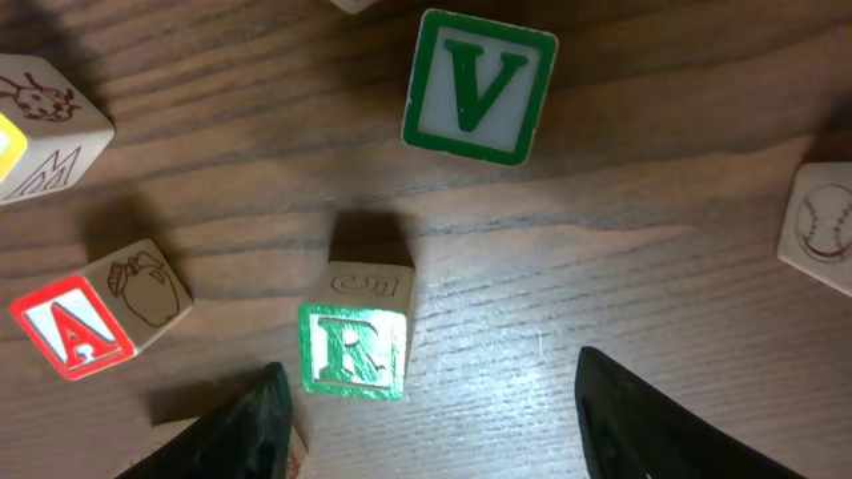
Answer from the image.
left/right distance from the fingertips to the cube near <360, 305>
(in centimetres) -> 1.7 centimetres left
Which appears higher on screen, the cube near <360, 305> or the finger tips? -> the cube near <360, 305>
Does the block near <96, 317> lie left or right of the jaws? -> left
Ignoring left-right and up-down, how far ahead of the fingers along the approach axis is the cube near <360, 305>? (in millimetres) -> 28 millimetres
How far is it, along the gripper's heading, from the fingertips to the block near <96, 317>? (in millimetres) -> 30 millimetres
